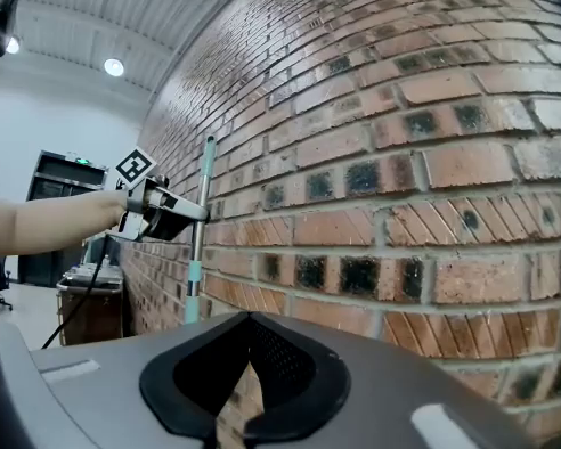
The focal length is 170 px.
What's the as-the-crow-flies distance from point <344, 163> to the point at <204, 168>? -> about 25.0 cm
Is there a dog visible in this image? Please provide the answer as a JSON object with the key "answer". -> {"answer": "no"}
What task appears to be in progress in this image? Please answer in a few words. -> Gripping an upright pole
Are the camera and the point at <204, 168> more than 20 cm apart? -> yes
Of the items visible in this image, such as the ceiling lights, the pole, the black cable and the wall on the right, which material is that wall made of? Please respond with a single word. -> Brick
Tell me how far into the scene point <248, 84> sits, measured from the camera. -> about 43.0 cm
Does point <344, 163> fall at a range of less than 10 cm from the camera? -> no
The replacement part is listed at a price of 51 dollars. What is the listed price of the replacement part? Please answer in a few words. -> 51 dollars
